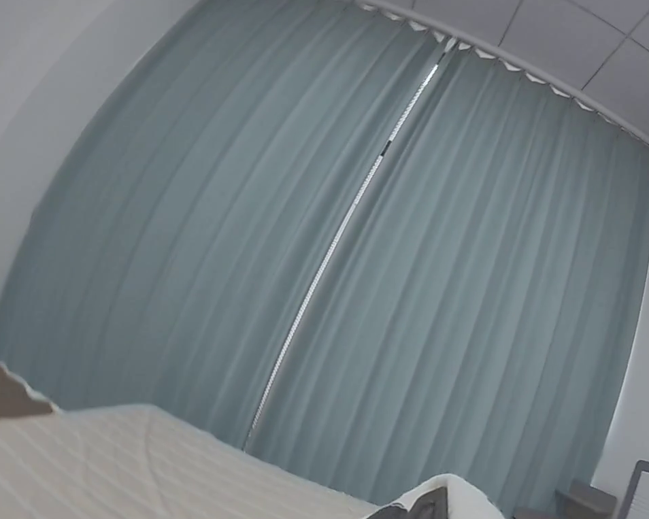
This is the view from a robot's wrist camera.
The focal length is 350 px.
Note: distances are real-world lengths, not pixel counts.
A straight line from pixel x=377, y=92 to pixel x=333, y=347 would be 1.37 m long.
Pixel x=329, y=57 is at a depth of 2.00 m.
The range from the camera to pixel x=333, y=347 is 1.50 m.
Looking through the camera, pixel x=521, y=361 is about 1.40 m away.
